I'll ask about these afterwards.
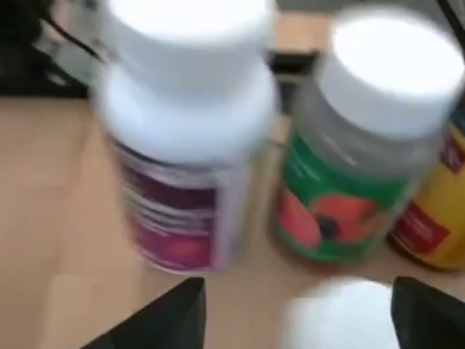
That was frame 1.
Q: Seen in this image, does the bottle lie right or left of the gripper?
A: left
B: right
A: B
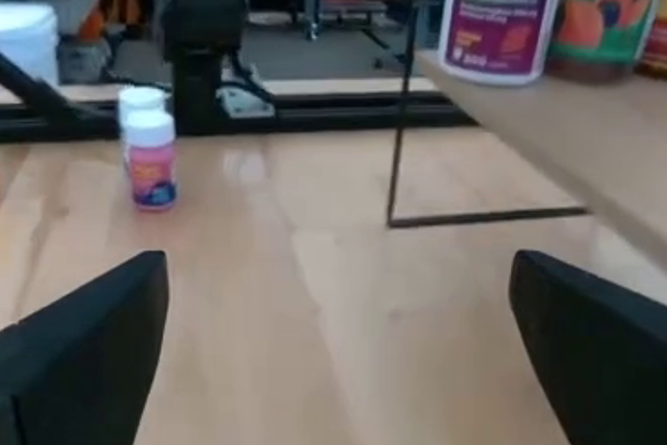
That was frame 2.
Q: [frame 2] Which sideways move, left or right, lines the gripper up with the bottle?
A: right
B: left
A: B
